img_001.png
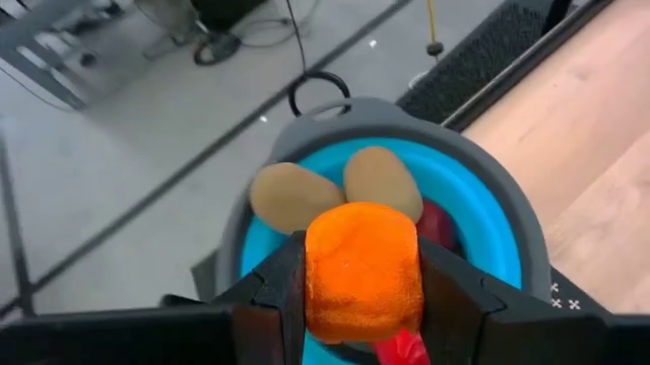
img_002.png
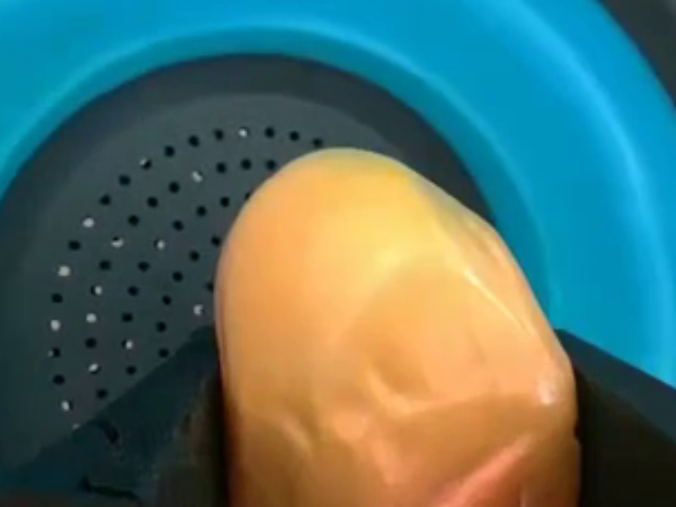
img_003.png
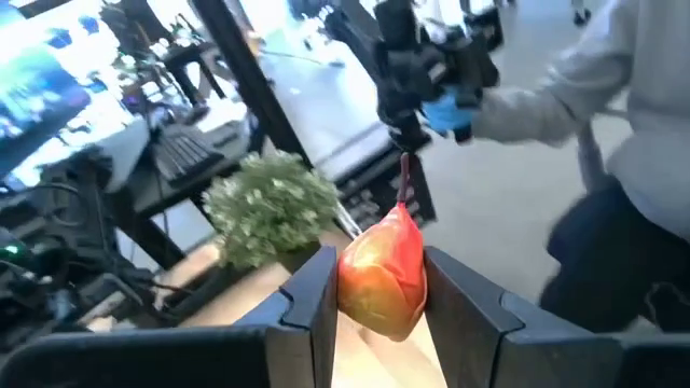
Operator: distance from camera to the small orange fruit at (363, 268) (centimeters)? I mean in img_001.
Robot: about 9 centimeters
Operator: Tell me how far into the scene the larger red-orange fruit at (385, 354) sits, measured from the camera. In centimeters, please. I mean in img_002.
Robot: about 8 centimeters
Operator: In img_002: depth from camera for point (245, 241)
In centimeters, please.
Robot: about 9 centimeters
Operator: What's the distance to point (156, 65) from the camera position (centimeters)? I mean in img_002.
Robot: about 16 centimeters
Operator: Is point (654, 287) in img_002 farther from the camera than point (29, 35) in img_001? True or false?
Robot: false
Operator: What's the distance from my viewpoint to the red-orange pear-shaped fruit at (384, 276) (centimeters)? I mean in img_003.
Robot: about 9 centimeters
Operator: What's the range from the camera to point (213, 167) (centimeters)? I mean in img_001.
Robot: about 167 centimeters
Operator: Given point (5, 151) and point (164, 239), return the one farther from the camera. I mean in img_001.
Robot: point (5, 151)
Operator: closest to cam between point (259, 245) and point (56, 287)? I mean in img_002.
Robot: point (259, 245)
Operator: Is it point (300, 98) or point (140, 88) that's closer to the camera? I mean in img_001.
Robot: point (300, 98)
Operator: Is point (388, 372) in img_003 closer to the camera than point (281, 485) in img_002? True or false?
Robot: false
